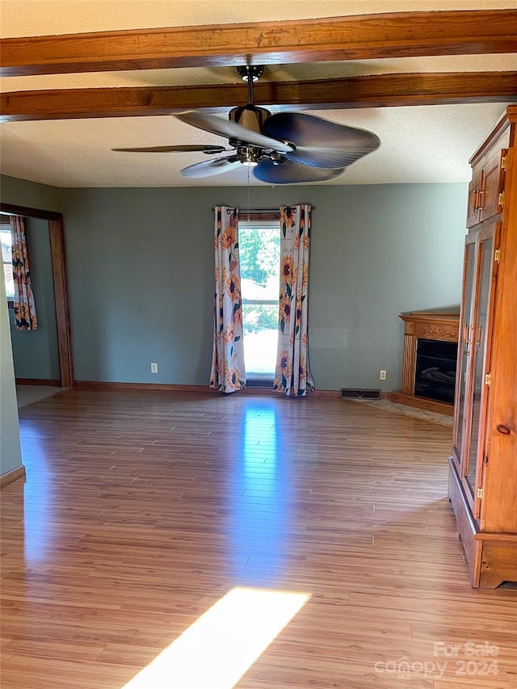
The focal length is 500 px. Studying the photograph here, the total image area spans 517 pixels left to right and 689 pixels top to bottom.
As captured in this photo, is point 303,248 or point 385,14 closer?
point 385,14

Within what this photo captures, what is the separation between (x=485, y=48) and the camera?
2014 millimetres

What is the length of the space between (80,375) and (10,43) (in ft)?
15.2

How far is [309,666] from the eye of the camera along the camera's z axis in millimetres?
1921

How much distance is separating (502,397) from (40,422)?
13.9 feet

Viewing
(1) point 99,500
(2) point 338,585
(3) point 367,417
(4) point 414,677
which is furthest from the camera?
(3) point 367,417

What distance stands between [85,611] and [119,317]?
432cm

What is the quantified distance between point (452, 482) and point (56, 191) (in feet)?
17.6

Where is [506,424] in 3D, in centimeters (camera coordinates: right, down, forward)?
(116, 37, 232)

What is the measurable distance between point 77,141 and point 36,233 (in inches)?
111

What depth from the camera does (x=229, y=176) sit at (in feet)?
16.7

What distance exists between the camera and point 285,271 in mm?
5617

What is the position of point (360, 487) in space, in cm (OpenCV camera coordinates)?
(71, 99, 345)

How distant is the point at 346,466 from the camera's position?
3818mm

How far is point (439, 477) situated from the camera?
361 cm

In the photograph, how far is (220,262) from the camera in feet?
18.6

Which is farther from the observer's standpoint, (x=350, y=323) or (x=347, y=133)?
(x=350, y=323)

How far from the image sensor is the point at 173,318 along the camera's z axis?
6.05 m

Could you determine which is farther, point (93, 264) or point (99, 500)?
point (93, 264)

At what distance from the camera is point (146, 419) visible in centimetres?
502

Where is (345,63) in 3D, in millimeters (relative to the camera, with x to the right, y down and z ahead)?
(426, -1378, 2439)

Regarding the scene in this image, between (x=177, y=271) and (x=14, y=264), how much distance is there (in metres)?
2.08

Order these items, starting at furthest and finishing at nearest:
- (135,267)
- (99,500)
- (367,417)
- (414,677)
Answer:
(135,267) → (367,417) → (99,500) → (414,677)
